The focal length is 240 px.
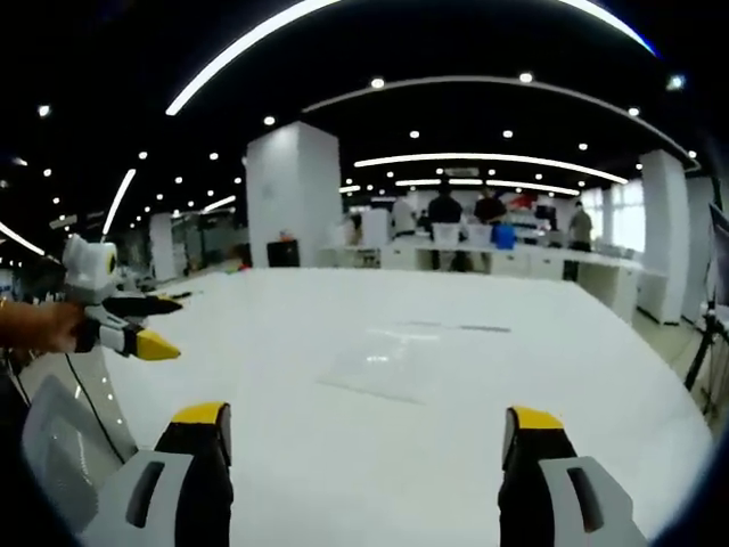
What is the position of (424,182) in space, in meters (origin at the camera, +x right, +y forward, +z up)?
(1.366, 5.137, 2.556)

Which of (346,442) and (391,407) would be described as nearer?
(346,442)

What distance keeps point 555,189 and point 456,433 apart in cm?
711.2

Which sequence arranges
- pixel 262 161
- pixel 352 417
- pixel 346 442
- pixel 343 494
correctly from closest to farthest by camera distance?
1. pixel 343 494
2. pixel 346 442
3. pixel 352 417
4. pixel 262 161

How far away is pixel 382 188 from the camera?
5350mm

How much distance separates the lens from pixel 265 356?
1.328 ft

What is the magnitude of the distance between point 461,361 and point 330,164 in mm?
3412

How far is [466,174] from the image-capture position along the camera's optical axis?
16.397ft

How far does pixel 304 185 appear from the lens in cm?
266.0

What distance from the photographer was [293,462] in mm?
195

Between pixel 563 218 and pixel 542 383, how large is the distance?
6962 millimetres

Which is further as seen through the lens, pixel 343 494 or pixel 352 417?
pixel 352 417

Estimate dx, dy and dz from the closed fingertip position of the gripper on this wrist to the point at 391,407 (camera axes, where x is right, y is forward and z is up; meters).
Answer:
(0.020, 0.150, -0.090)

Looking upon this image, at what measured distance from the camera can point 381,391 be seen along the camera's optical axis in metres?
0.31

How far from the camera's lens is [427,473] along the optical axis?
177 millimetres

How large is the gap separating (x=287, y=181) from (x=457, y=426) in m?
2.99

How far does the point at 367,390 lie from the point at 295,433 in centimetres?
11.8

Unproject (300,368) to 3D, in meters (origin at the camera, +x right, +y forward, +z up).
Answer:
(-0.108, 0.370, -0.126)

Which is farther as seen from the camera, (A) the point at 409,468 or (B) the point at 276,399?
(B) the point at 276,399

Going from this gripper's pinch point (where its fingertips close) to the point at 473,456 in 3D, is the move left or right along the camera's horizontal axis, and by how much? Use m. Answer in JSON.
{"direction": "right", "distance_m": 0.098}

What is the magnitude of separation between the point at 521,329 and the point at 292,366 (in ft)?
1.50

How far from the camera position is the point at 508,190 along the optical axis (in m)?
5.04

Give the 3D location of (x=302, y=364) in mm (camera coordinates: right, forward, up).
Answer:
(-107, 382, -121)

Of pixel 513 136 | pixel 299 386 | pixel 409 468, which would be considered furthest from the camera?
pixel 513 136

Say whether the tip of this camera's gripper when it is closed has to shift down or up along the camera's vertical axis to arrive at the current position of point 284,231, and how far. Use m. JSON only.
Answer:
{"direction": "up", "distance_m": 0.785}

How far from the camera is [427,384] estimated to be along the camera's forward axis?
1.037 ft

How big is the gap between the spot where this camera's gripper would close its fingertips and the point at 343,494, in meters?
0.14
